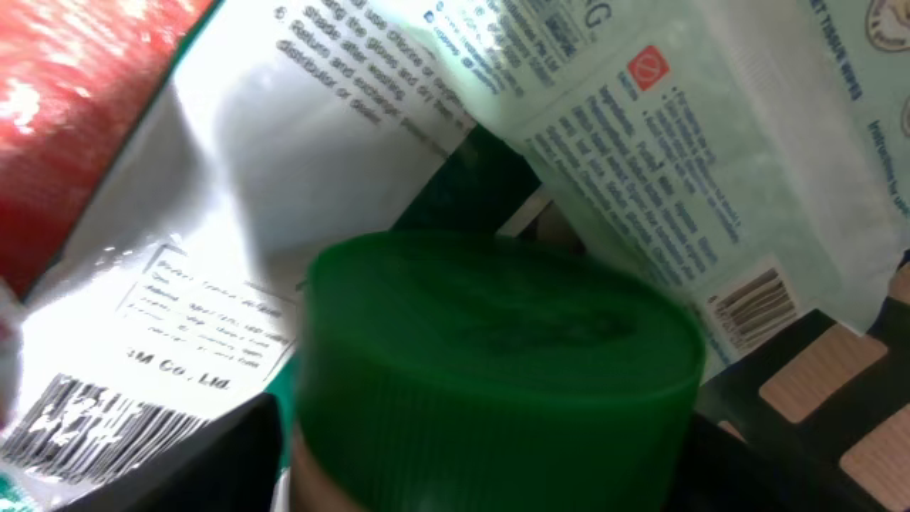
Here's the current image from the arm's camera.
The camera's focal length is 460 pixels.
- With x increasing toward the image's left edge, which of the glare-washed red packet at pixel (87,50) or the green packet at pixel (668,104) has the smaller x?
- The green packet
- If paper is unrolled rightward across the image from beyond both, which of the glare-washed red packet at pixel (87,50) or the green packet at pixel (668,104) vanishes under it second?
- The green packet
